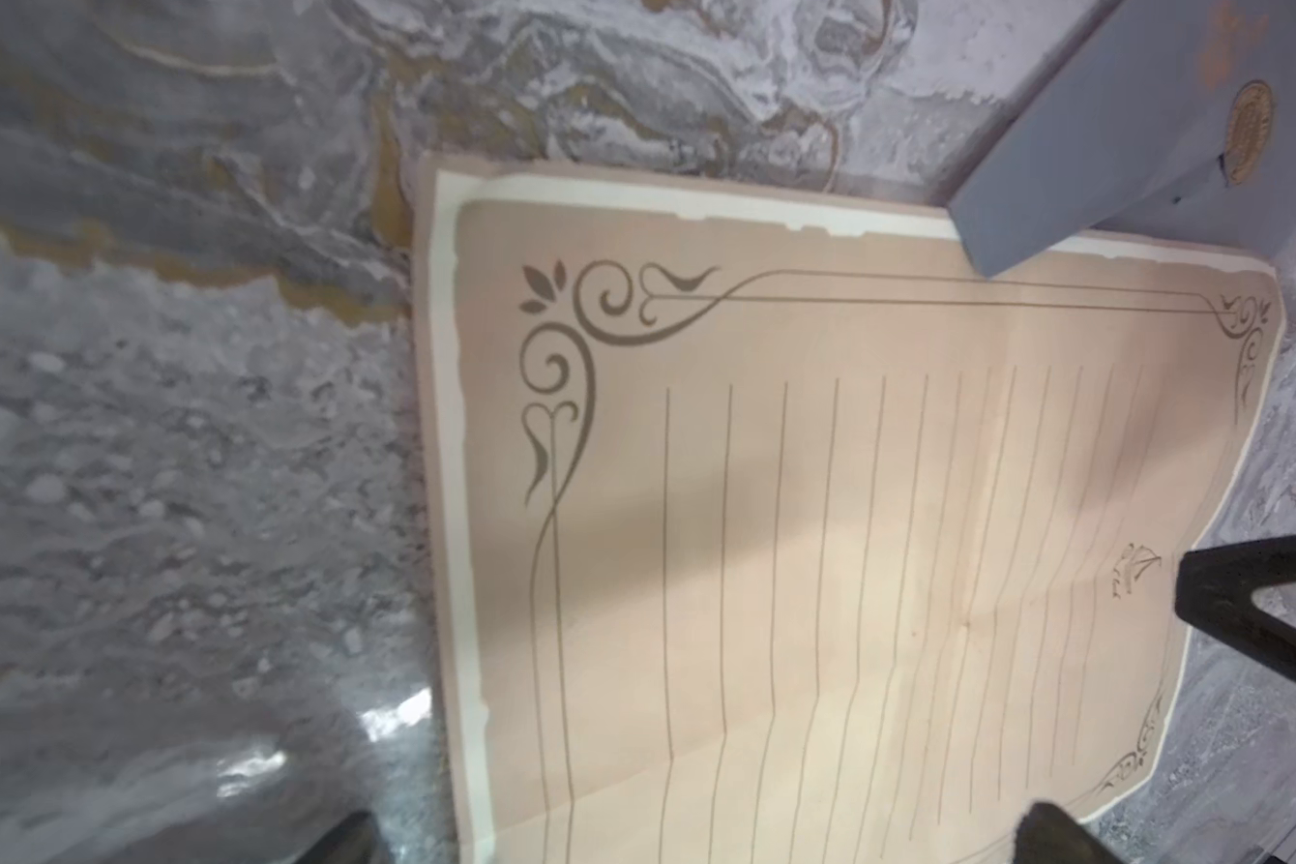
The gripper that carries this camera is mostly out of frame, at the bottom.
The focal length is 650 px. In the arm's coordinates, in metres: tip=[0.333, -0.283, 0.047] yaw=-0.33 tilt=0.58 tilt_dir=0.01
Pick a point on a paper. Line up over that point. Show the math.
Paper: pixel (824, 489)
Spot straight below the gripper: (618, 720)
Gap right in the picture ≈ 0.047 m
Gap up in the picture ≈ 0.034 m
Picture right, in the arm's axes = (cos(yaw), sin(yaw)) = (cos(-0.33), sin(-0.33)) = (0.946, -0.324)
Picture up, in the arm's axes = (-sin(yaw), cos(yaw)) = (0.324, 0.946)
Move = gap right × picture right + gap up × picture up = 0.047 × (0.946, -0.324) + 0.034 × (0.324, 0.946) = (0.055, 0.017) m
New position = tip + move = (0.333, -0.283) + (0.055, 0.017) = (0.388, -0.266) m
Length of the move = √(0.055² + 0.017²) = 0.058 m
Lined up before moving (within 0.02 m)? 0.058 ≥ 0.02, so no
